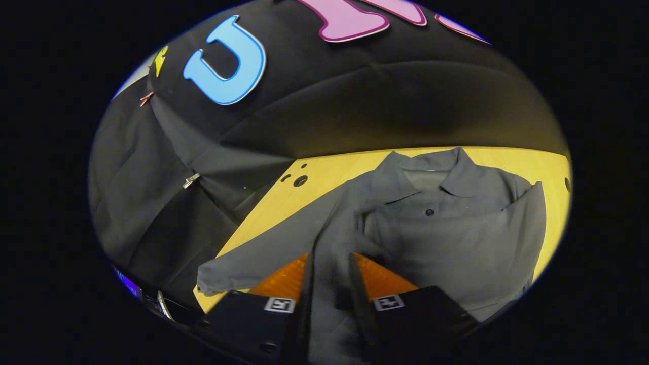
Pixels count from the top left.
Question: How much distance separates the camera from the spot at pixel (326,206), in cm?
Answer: Along the camera's viewing axis, the spot at pixel (326,206) is 35.9 cm out.

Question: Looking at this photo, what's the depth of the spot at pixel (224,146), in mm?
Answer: From the lens, the spot at pixel (224,146) is about 625 mm away.

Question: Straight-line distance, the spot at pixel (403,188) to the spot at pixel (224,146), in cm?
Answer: As the crow flies, the spot at pixel (403,188) to the spot at pixel (224,146) is 73.5 cm.

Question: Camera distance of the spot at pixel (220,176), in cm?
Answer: Looking through the camera, the spot at pixel (220,176) is about 69.0 cm away.

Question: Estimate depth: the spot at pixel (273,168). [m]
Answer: From where the picture was taken, the spot at pixel (273,168) is about 0.704 m away.

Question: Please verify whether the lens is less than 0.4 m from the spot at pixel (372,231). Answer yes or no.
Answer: yes

